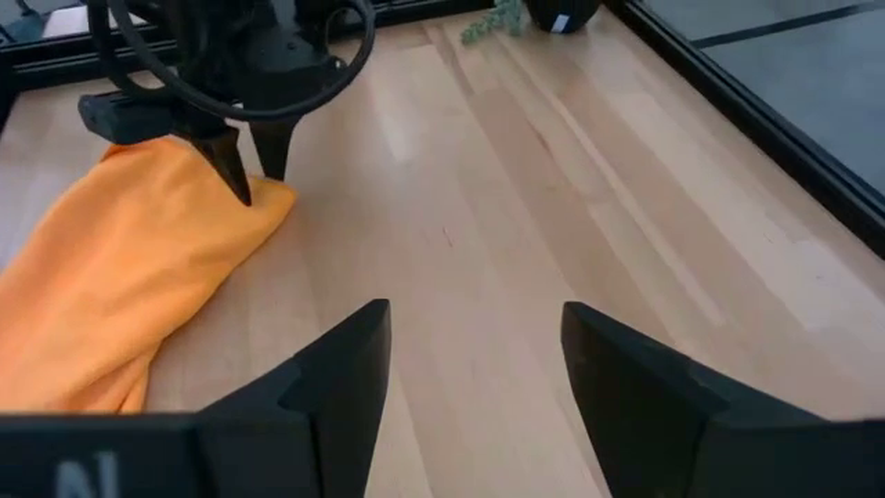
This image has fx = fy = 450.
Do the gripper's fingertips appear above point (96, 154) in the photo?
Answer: no
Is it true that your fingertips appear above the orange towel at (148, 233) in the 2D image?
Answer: no
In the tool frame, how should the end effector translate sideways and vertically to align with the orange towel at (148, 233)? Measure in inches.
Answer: left 9.6 inches, down 2.2 inches
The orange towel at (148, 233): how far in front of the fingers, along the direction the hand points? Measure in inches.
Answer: about 9.6 inches
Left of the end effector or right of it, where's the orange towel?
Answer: left
